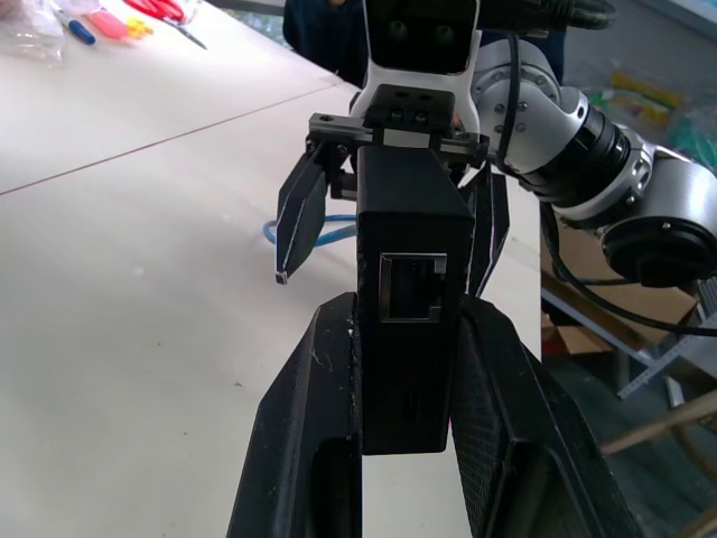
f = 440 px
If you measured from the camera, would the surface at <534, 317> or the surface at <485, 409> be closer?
The surface at <485, 409>
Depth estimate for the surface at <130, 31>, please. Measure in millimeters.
534 millimeters
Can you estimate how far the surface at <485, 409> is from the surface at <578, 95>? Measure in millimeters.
260 millimeters
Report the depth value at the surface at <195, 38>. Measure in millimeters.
605 millimeters
